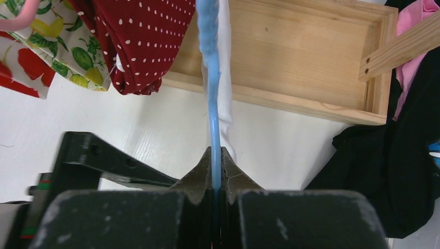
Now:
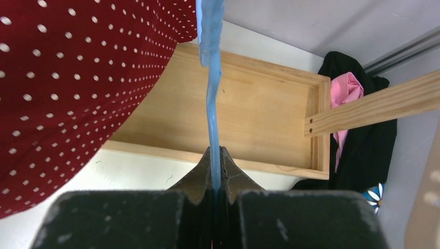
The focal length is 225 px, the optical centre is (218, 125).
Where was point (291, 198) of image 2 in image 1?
on the gripper
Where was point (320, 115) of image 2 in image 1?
[380, 50]
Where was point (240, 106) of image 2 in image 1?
[284, 45]
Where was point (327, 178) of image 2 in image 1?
[384, 122]
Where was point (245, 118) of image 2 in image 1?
[289, 57]
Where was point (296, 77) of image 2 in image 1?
[352, 9]
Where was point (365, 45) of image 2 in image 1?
out of view
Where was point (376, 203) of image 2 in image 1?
out of view
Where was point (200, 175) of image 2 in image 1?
on the gripper
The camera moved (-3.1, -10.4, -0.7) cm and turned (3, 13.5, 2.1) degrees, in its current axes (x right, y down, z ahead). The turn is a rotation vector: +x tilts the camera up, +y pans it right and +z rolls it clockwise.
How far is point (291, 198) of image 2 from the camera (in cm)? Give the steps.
Match in image 1: it moves with the camera, so can't triangulate
Depth ≈ 3.4 cm
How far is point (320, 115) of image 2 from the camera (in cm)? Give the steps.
Match in image 1: (380, 50)
Lens distortion: small
Without the rotation = (380, 50) rotated by (-3, -13.5, -2.1) degrees = (306, 67)
Parallax in y = 67 - 115 = -48 px
Pixels from centre = 67 - 125 = -58 px
Depth = (focal length * move down - pixels from centre * move ahead) / parallax = (225 * (-10.4) - (-58) * (-0.7)) / (-48) = (-2340 - 40.6) / (-48) = -2380.6 / (-48) = 49.6 cm
